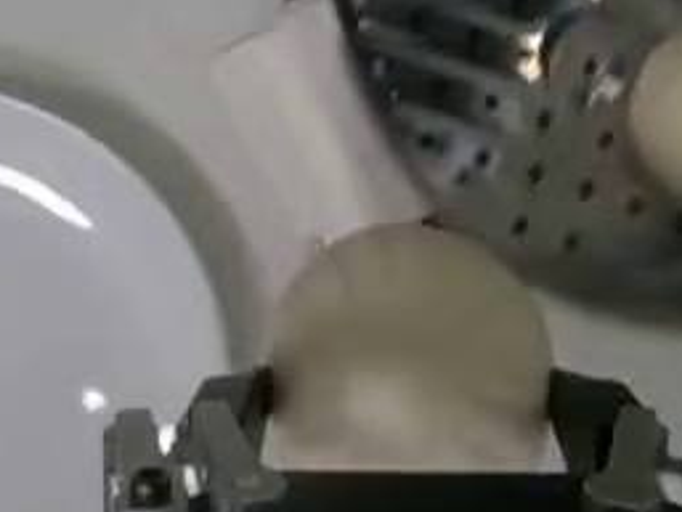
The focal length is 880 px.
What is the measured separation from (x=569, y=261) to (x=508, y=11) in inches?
4.23

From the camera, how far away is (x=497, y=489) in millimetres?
167

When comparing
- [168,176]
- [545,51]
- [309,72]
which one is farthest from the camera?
[168,176]

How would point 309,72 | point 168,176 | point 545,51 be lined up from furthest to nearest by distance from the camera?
point 168,176 → point 309,72 → point 545,51

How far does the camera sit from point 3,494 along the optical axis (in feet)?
1.586

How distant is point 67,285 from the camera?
1.543 ft

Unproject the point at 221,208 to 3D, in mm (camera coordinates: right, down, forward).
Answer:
(-66, -27, 489)

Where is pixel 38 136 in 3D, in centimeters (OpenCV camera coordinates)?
(-15.2, -6.0, 44.4)

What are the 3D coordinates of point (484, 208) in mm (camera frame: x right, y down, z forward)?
(60, -20, 366)

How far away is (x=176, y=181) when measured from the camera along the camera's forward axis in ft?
1.581

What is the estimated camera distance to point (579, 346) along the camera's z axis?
0.540 meters

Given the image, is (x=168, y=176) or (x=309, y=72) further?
(x=168, y=176)

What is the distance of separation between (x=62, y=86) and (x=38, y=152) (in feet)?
0.137

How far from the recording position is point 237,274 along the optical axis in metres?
0.495

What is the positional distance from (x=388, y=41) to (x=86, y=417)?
270 millimetres

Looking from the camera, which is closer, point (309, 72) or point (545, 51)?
point (545, 51)

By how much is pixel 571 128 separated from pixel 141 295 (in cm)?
24.0

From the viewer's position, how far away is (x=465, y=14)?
351 millimetres

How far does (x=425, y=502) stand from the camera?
0.162m

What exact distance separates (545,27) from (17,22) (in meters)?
0.275

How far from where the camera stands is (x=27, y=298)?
470 mm

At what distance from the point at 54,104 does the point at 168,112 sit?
0.059m
